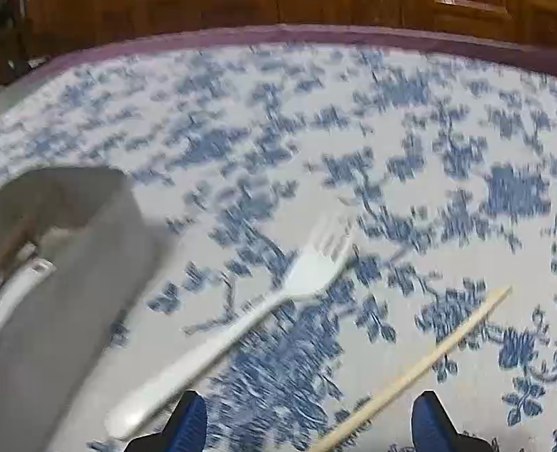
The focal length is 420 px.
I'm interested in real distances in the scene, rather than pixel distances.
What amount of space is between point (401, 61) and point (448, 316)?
366 millimetres

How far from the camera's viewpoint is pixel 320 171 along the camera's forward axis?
279 mm

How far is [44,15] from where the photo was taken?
4.798ft

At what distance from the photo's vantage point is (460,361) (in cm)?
15.7

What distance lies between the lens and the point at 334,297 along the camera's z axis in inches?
7.65

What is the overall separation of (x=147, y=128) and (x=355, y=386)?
1.035 feet

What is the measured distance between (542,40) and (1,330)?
1.18m

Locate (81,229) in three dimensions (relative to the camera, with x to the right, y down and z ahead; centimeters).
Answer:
(-13.6, -0.2, 26.4)

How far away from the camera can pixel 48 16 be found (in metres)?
1.45

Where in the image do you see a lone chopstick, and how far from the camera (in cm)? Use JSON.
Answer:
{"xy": [379, 403], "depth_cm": 14.9}

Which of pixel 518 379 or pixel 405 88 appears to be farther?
pixel 405 88

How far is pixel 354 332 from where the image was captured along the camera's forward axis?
177 millimetres

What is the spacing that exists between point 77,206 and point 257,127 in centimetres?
16.1

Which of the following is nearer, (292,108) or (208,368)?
(208,368)

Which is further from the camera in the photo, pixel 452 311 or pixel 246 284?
pixel 246 284

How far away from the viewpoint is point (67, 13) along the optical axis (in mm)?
1409

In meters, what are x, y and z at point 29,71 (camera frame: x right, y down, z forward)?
(-1.035, -0.687, 1.424)

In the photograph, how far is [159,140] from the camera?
354 millimetres
